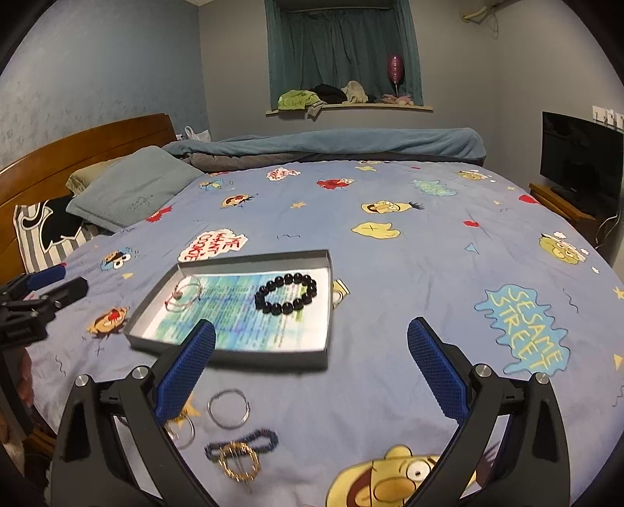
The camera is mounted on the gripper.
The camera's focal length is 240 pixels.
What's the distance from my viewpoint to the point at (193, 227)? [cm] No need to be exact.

62

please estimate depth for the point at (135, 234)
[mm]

623

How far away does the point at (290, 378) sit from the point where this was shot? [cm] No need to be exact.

23

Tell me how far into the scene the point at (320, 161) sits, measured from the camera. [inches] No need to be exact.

46

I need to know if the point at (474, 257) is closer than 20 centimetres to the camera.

no

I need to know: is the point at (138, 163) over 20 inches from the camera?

yes

